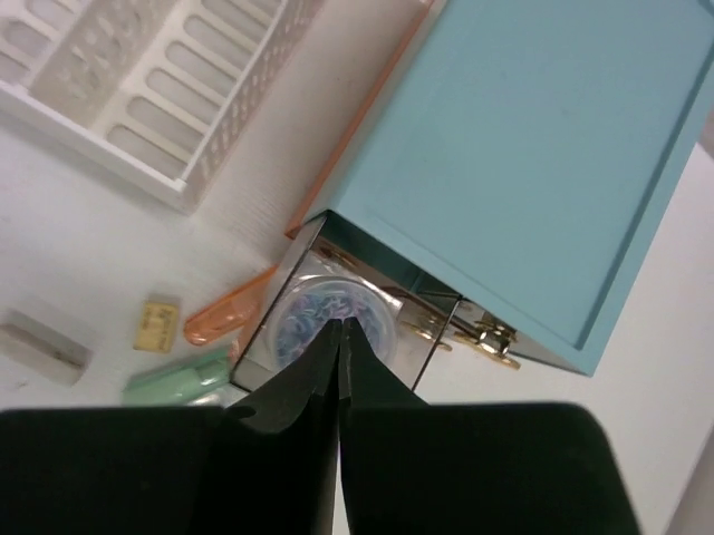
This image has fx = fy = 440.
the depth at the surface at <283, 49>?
29 cm

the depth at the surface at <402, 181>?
20 cm

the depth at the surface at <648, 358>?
43 cm

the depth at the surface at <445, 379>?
37 cm

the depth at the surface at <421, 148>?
20 cm

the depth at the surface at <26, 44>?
28 cm

